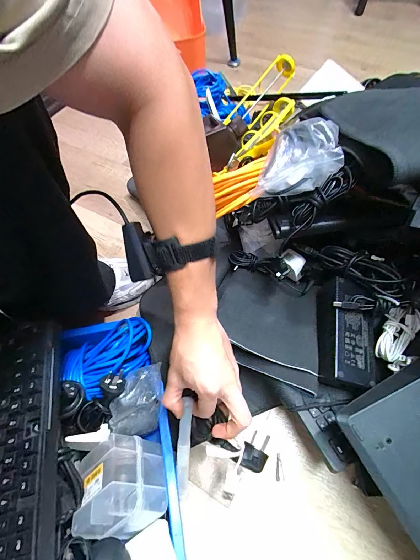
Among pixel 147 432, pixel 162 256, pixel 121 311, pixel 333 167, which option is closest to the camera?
pixel 162 256

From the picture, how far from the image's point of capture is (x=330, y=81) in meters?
0.705

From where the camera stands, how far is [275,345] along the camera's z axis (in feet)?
1.481

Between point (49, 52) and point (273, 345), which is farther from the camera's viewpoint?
point (273, 345)

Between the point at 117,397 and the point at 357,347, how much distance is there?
352 mm

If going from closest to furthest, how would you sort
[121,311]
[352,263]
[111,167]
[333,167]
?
1. [333,167]
2. [352,263]
3. [121,311]
4. [111,167]

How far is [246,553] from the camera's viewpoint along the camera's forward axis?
15.81 inches

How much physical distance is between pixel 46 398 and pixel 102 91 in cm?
33.9

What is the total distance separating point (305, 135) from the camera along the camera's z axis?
0.419m

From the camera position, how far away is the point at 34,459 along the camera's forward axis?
1.024 feet

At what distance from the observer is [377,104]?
41.5cm

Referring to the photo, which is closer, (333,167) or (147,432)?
(333,167)

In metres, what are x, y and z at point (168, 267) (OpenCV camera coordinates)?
(-0.046, -0.014, 0.311)

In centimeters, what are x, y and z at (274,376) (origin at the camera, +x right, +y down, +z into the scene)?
(10.0, 14.9, 44.0)

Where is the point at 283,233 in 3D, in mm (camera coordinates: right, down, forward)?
(113, -71, 439)

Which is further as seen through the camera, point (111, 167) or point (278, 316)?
point (111, 167)

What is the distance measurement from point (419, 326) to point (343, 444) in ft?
0.684

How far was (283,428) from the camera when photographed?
47.1cm

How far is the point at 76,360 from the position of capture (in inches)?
17.90

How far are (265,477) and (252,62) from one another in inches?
48.46

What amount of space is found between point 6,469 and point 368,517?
1.575 feet

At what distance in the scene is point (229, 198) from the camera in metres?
0.428

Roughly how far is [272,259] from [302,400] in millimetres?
242
